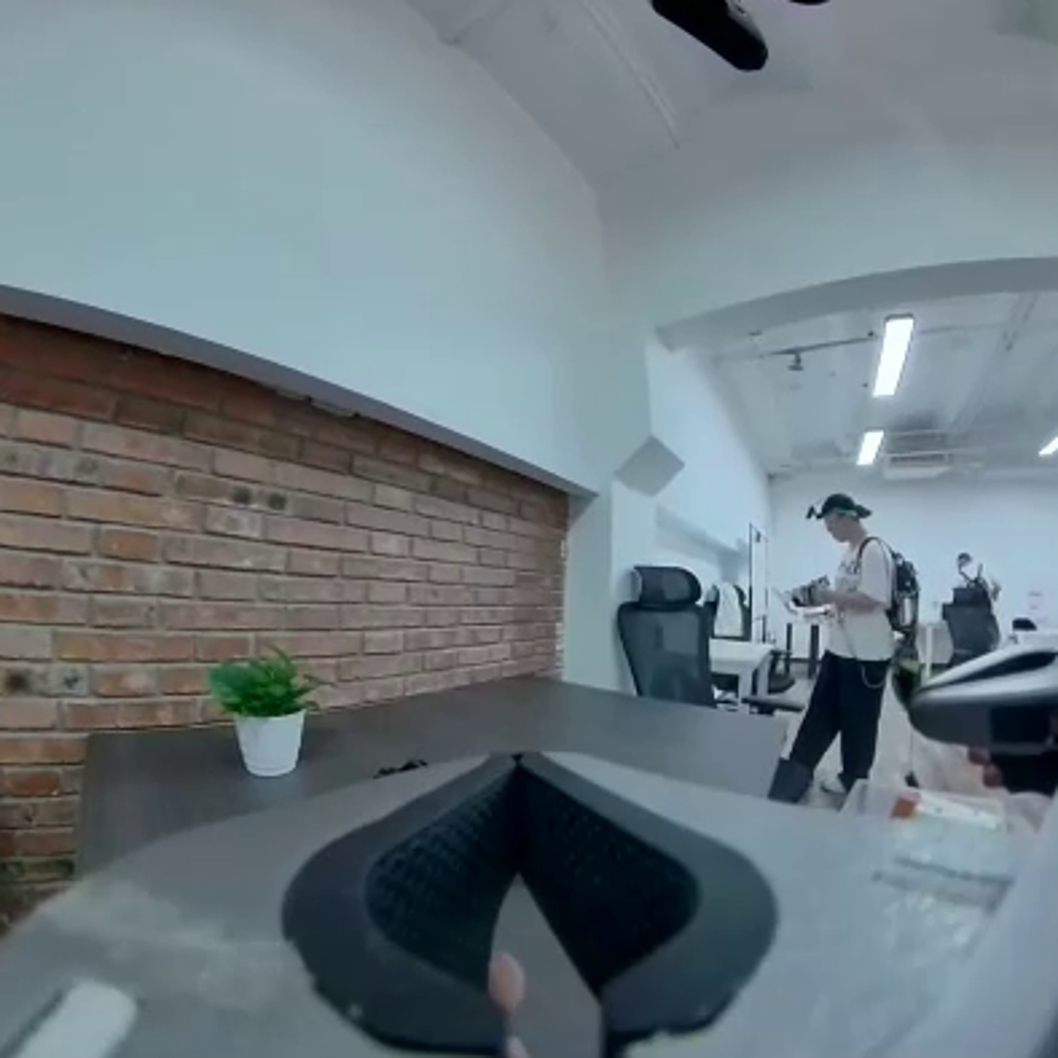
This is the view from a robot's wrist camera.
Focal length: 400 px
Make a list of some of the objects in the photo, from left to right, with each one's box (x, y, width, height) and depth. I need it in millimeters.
potted green plant: [209, 653, 108, 123], 491 mm
black office chair: [618, 567, 188, 147], 1393 mm
black office chair: [749, 650, 46, 59], 2401 mm

